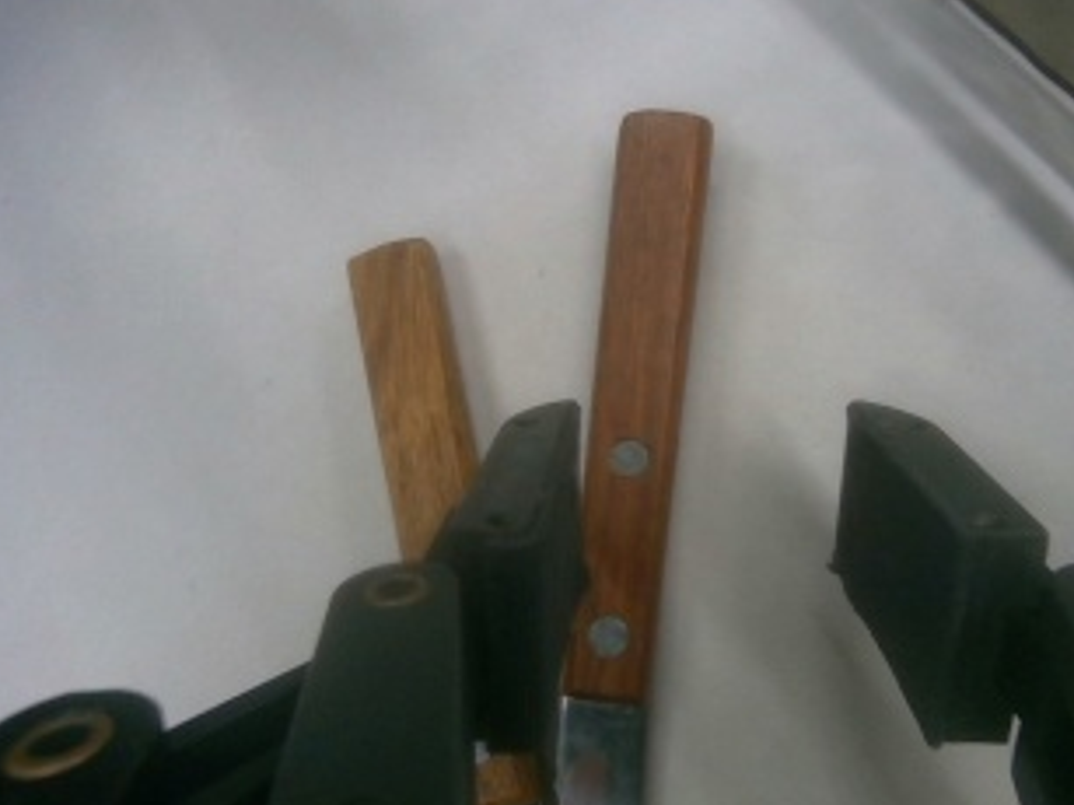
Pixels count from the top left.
Would the knife handle @ (662,173) make it through a 4 centimeters-wide passage?
A) Yes B) No
A) Yes
If you measured the knife handle @ (662,173) with a tape, what would you get along its longest side?
A) 7 centimeters B) 5 centimeters C) 10 centimeters D) 14 centimeters
C) 10 centimeters
